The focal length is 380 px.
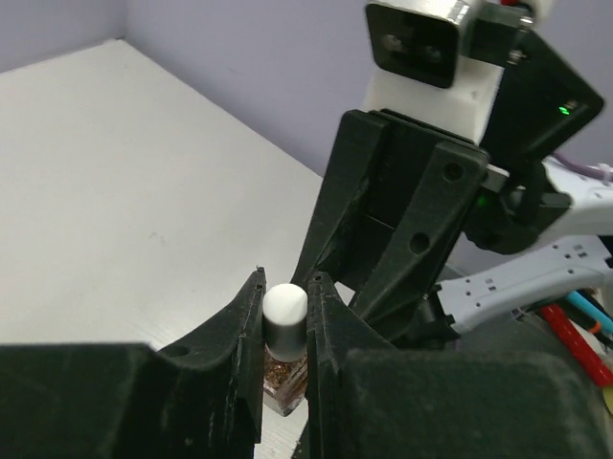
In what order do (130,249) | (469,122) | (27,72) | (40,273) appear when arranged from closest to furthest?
(469,122)
(40,273)
(130,249)
(27,72)

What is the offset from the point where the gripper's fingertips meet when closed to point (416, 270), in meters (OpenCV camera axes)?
(0.057, -0.002, 0.027)

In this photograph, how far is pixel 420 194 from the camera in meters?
0.161

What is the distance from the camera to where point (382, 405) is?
3.2cm

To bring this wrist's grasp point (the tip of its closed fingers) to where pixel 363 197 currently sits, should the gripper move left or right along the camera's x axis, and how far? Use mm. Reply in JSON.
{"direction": "right", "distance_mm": 33}

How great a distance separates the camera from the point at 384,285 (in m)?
0.161

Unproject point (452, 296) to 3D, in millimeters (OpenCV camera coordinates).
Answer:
(188, 82, 490)

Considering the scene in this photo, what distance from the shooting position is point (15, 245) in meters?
0.468

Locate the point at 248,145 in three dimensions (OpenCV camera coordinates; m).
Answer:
(-0.124, -0.181, 0.767)

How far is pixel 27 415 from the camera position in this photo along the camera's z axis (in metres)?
0.031

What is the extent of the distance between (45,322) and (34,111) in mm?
371

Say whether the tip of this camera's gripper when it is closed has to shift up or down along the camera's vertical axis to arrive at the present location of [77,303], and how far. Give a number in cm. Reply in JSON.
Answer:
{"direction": "down", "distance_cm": 6.7}

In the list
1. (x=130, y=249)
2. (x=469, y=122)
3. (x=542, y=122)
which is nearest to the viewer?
(x=469, y=122)

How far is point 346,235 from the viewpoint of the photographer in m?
0.192

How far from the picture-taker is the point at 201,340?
0.082 meters

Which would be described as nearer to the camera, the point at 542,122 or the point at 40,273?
the point at 542,122

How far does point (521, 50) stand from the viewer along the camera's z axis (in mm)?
195

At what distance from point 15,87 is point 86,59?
15.4 centimetres

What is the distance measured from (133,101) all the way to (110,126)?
8.8 centimetres

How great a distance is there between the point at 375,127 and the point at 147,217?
0.489m

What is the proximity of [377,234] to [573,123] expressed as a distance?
12.9cm

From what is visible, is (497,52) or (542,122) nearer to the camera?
(497,52)

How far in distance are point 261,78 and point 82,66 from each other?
0.339 metres

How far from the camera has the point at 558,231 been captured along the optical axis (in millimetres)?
324

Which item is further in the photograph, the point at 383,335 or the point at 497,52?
the point at 383,335

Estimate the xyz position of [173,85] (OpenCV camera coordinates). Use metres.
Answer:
(-0.284, -0.312, 0.783)

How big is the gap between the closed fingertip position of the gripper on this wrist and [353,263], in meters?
0.070
